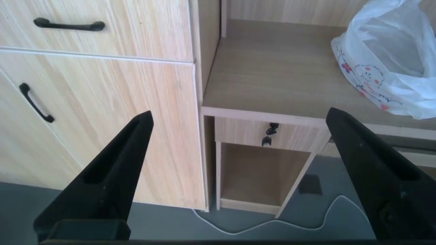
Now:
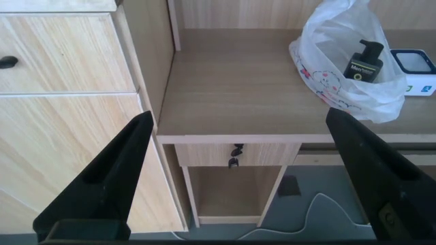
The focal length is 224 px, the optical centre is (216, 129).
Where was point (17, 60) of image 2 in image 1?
[104, 25]
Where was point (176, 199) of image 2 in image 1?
[205, 175]
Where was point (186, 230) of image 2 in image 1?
[207, 210]
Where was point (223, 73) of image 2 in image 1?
[264, 60]
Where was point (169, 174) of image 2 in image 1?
[203, 148]
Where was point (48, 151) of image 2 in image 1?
[106, 111]
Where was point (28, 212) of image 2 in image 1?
[74, 169]
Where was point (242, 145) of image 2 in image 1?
[278, 125]
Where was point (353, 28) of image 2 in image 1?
[400, 27]
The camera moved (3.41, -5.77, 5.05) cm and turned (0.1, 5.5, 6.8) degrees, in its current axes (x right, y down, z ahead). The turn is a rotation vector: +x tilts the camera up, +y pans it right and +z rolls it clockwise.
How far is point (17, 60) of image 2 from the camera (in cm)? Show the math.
Same point in image 1: (104, 25)
Lens distortion: small
Corrected for the turn = (104, 25) rotated by (-0.1, -5.5, -6.8) degrees = (63, 36)
Shift in x = 63 − 17 = 46 px
Pixels from centre = 63 − 216 = -153 px
Depth = (focal length × move right − pixels from centre × move ahead) ÷ shift = (224 × 3.41 − (-153) × 5.05) ÷ 46 = (763.84 − (-772.65)) ÷ 46 = 1536.49 ÷ 46 = 33.4 cm
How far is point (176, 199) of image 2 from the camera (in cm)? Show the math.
Same point in image 1: (205, 175)
Lens distortion: small
Corrected for the turn = (205, 175) rotated by (-0.1, -5.5, -6.8) degrees = (189, 178)
Shift in y = 178 − 199 = -21 px
Pixels from centre = 178 − 129 = 49 px
Depth = (focal length × move down − pixels from centre × move ahead) ÷ shift = (224 × (-5.77) − 49 × 5.05) ÷ (-21) = (-1292.48 − 247.45) ÷ (-21) = -1539.93 ÷ (-21) = 73.3 cm
